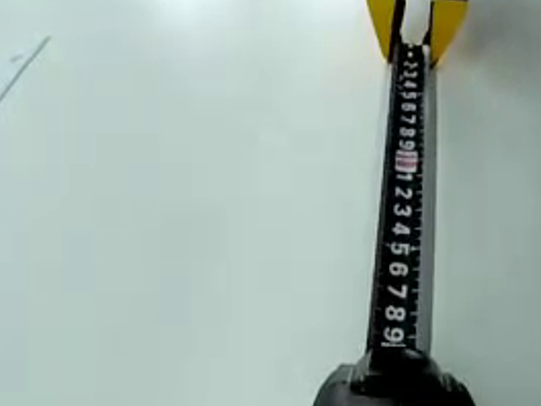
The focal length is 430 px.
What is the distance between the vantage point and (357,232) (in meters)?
0.20

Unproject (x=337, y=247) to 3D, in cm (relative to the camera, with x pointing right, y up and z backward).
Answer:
(3.1, -2.1, -20.2)

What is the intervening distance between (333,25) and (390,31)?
6.7cm

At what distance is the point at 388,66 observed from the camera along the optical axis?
270mm

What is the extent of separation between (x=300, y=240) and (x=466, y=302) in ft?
0.27

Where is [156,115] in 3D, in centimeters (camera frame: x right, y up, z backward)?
(-8.4, 6.2, -30.2)

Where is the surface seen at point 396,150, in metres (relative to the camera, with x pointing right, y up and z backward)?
(0.065, 0.028, -0.219)

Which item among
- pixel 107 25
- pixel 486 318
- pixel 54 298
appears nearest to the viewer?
pixel 486 318

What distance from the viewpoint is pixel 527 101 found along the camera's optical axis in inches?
8.89

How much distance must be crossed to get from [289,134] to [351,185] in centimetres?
5.5

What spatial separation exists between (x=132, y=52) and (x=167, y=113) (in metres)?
0.12

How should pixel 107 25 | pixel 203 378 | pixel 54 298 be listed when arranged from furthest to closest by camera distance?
pixel 107 25
pixel 54 298
pixel 203 378

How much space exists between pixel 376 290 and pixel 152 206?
0.14 meters

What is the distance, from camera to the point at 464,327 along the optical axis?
0.16 m

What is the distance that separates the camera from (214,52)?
1.091 ft

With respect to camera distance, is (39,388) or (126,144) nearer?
(39,388)

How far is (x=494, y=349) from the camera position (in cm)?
15.3

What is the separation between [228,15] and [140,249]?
9.16 inches

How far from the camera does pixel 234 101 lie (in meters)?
0.28

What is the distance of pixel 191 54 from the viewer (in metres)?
0.34

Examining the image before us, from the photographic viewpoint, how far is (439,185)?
0.21 metres

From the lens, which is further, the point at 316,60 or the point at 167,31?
the point at 167,31

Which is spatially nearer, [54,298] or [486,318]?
[486,318]
